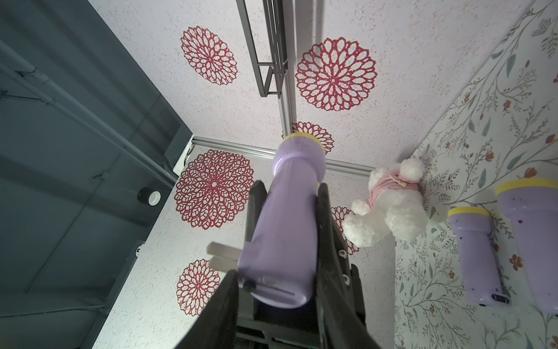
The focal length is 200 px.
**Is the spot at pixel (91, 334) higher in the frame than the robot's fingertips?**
No.

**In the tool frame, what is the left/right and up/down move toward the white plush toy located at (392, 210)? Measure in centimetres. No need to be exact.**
The gripper should go 24 centimetres right and 17 centimetres down.

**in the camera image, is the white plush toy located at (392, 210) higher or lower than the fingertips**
In the camera image, the white plush toy located at (392, 210) appears higher than the fingertips.

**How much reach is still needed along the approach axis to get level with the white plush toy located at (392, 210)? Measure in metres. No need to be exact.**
The white plush toy located at (392, 210): 0.28 metres.

